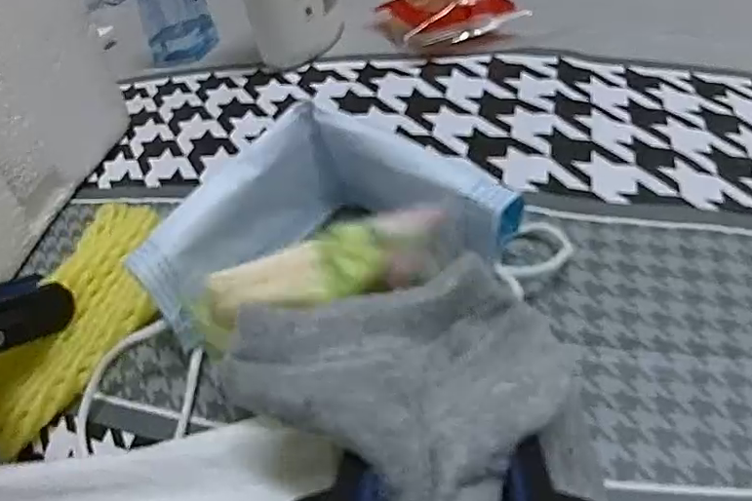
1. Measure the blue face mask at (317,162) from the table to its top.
Roughly 1.7 inches.
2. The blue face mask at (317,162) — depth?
Roughly 8.4 inches.
